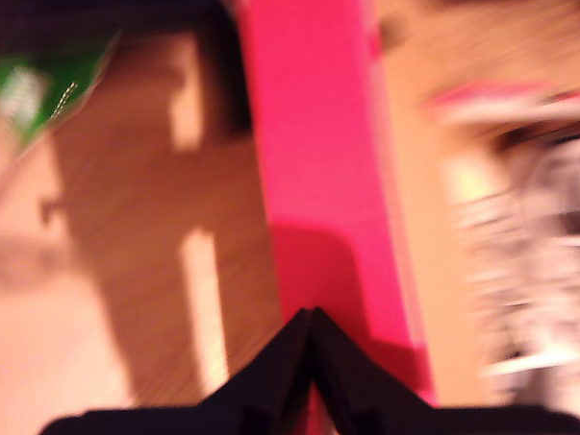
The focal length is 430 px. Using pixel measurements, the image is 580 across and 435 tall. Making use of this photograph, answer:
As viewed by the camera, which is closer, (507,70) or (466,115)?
(466,115)

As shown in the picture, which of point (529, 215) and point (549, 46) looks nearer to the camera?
point (529, 215)

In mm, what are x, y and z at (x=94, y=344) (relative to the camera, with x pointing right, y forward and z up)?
(-152, 343, -100)

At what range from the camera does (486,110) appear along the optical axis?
1.179 feet

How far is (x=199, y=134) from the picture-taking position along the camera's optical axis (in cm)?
39.7

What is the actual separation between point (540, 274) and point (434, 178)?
0.385 feet

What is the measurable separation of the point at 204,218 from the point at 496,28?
40.7 centimetres

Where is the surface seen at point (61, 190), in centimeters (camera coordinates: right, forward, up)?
(-18.4, 35.7, 2.2)

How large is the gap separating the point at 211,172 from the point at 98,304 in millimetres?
144

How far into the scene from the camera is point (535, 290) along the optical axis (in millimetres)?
339

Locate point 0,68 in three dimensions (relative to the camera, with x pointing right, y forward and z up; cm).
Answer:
(-22.0, 34.0, 11.4)

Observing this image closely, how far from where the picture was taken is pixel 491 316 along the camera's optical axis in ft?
1.063

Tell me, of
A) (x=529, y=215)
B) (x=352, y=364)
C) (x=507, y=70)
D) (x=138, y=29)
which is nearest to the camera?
(x=352, y=364)

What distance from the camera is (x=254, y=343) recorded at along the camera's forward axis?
0.368 metres

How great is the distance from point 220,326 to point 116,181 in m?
0.150

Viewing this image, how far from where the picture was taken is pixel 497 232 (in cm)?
34.0

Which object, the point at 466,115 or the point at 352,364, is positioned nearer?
the point at 352,364

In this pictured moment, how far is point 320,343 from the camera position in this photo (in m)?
0.106

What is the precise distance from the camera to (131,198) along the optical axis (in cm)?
37.1

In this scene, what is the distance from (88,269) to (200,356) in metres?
0.114

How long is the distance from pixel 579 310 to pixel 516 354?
0.073 meters

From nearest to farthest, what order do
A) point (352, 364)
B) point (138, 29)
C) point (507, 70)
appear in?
point (352, 364) < point (138, 29) < point (507, 70)

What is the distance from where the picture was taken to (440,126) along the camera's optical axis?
34.2 cm
